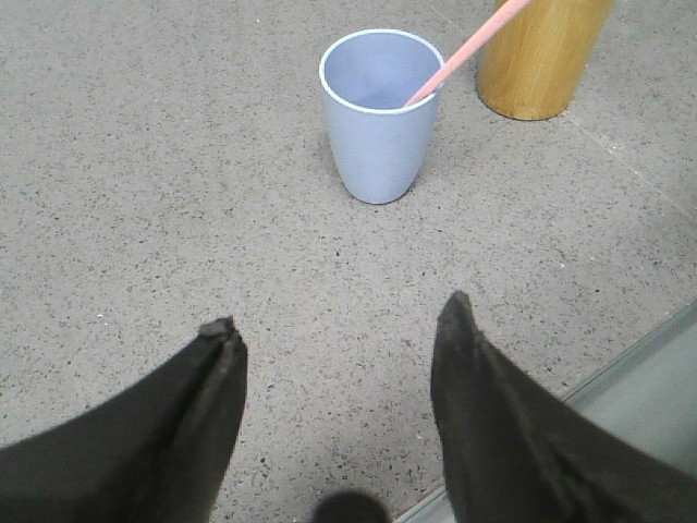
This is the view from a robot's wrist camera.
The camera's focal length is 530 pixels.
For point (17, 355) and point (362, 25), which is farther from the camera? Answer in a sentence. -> As for point (17, 355) and point (362, 25), the farther away is point (362, 25).
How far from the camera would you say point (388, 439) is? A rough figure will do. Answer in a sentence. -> Along the camera's viewing axis, point (388, 439) is 31cm out.
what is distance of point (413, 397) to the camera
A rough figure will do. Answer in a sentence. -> Along the camera's viewing axis, point (413, 397) is 32cm out.
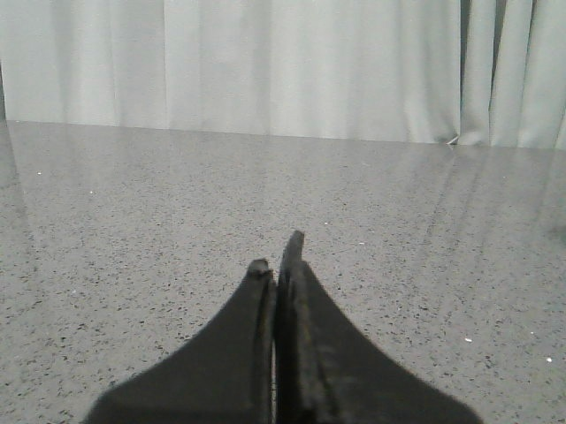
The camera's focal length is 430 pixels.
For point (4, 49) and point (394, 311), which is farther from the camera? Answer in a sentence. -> As for point (4, 49) and point (394, 311), the farther away is point (4, 49).
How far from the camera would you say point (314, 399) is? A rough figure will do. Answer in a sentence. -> Along the camera's viewing axis, point (314, 399) is 6cm out.
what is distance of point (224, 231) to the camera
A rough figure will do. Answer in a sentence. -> Along the camera's viewing axis, point (224, 231) is 39cm out.
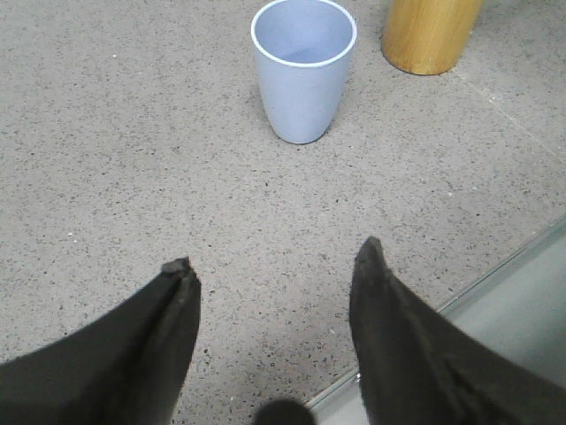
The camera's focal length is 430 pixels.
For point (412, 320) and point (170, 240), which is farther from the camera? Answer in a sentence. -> As for point (412, 320) and point (170, 240), the farther away is point (170, 240).
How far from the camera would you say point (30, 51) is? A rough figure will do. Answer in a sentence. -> Along the camera's viewing axis, point (30, 51) is 47cm out.
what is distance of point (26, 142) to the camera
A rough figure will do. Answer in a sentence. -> Along the camera's viewing axis, point (26, 142) is 40cm out.
